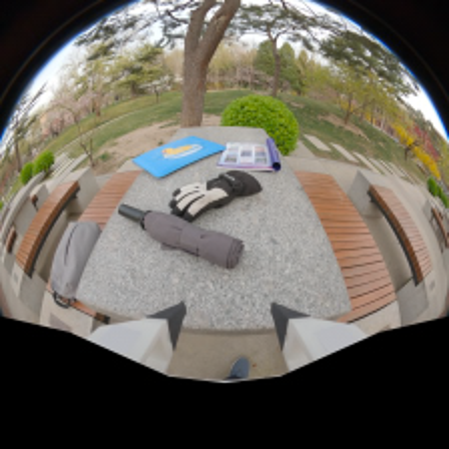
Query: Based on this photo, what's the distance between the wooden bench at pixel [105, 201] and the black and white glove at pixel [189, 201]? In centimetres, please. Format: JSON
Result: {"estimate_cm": 97.8}
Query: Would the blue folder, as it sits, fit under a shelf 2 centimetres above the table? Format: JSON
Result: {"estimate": false}
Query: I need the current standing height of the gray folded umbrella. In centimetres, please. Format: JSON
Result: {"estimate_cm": 5.7}
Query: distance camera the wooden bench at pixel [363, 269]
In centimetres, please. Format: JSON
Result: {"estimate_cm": 66.2}
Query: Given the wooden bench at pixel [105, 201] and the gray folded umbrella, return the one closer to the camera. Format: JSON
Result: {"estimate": "gray folded umbrella"}
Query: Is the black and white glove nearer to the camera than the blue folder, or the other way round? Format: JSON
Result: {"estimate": "black and white glove"}
